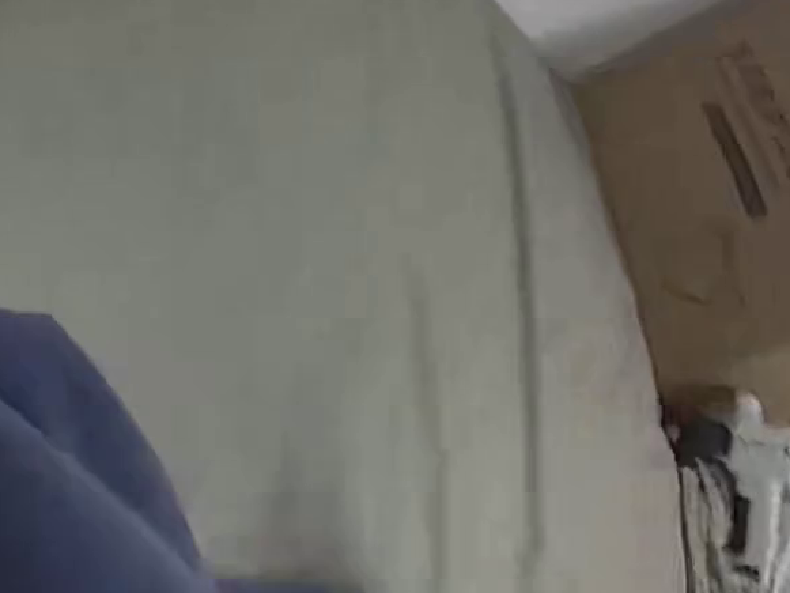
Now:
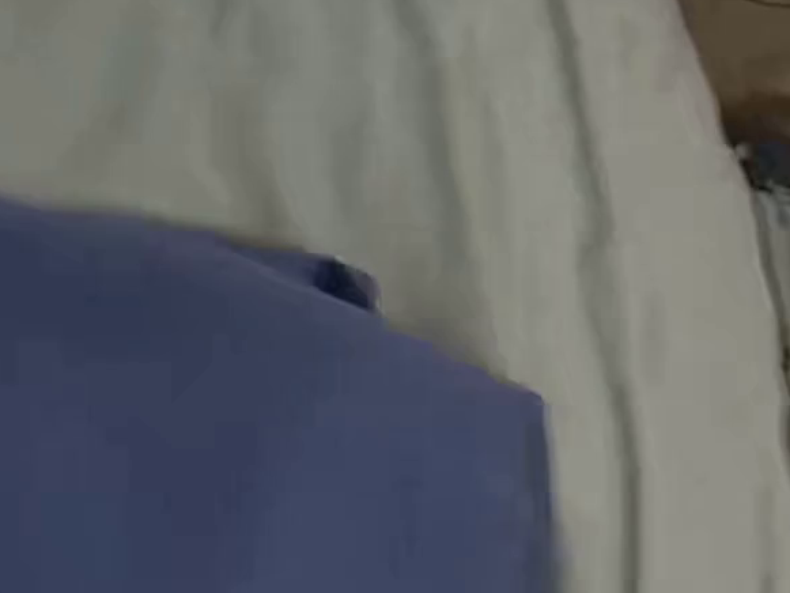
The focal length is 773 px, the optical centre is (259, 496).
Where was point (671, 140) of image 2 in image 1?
[605, 448]
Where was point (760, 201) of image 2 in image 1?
[684, 475]
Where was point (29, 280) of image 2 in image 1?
out of view
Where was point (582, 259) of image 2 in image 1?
[518, 569]
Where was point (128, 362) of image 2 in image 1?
out of view
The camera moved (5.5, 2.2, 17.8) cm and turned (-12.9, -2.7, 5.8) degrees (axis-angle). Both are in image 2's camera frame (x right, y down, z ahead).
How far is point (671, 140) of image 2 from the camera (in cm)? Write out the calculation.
Same point in image 1: (605, 448)
Lens distortion: too large to triangulate
Depth ~ 46.1 cm
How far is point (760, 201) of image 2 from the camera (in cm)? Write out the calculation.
Same point in image 1: (684, 475)
Lens distortion: too large to triangulate
Depth ~ 62.8 cm
